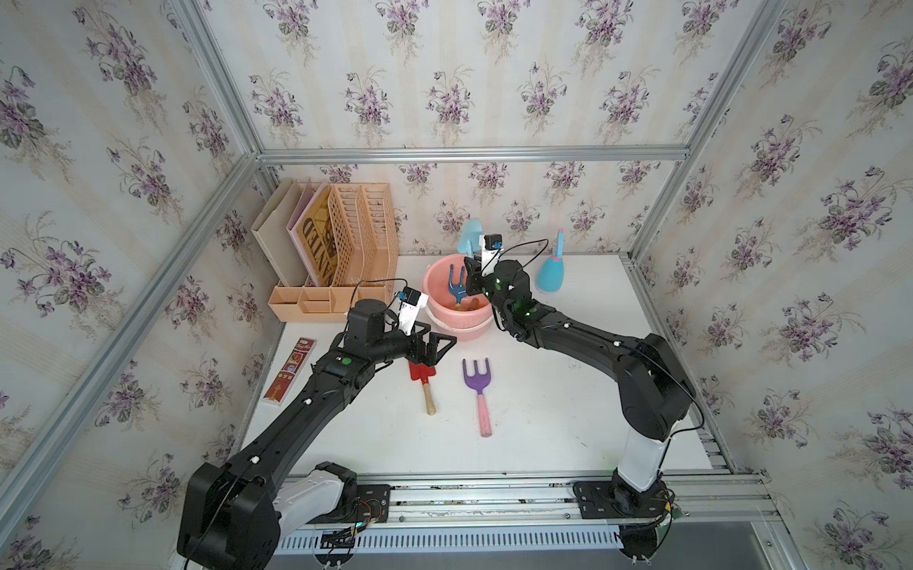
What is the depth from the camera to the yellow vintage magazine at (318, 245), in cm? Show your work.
Edge pixels: (312, 206), (323, 284)
Real size ≈ 22.6 cm
Size in pixels = √((323 − 312)² + (284 − 206)²) = 79 px
Focal length ≈ 350 px
Depth = focal length × real size / size in pixels = 350 × 22.6 / 79 = 100.1 cm
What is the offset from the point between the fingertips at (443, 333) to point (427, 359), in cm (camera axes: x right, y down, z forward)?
-2.8, 3.9, -8.6
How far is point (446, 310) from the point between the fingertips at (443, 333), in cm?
9.9
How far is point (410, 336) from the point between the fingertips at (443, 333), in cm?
10.4
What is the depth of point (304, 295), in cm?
102.0
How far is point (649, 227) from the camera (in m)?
1.162
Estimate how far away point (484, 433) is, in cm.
82.6
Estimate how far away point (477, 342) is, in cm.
99.7
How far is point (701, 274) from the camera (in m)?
0.989
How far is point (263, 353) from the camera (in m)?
1.009
